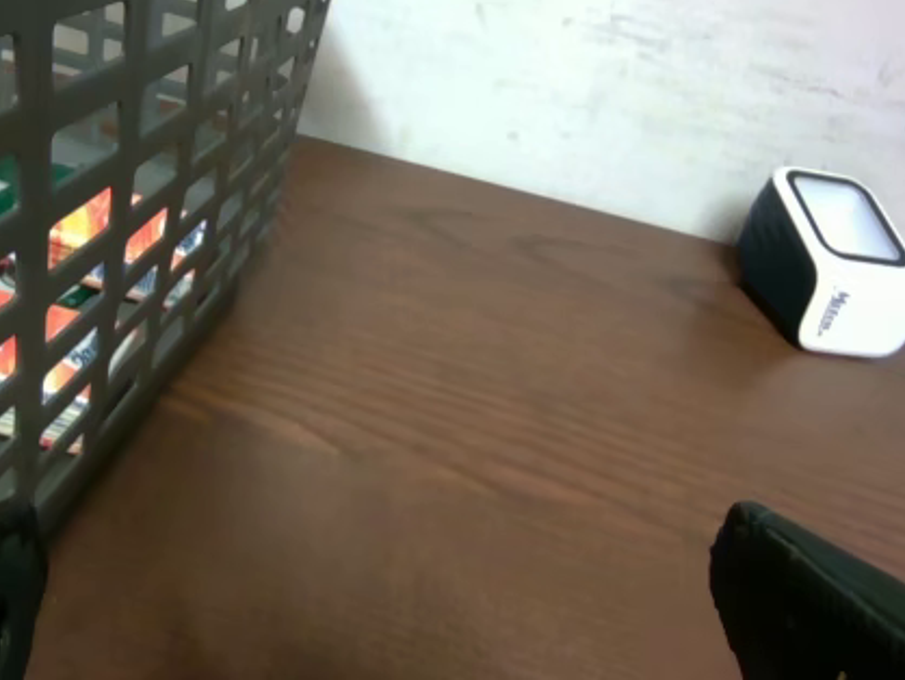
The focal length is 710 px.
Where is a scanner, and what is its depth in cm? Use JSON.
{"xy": [836, 263], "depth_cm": 44.6}
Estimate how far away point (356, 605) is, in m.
0.26
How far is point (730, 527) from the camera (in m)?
0.09
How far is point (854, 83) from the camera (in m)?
0.51
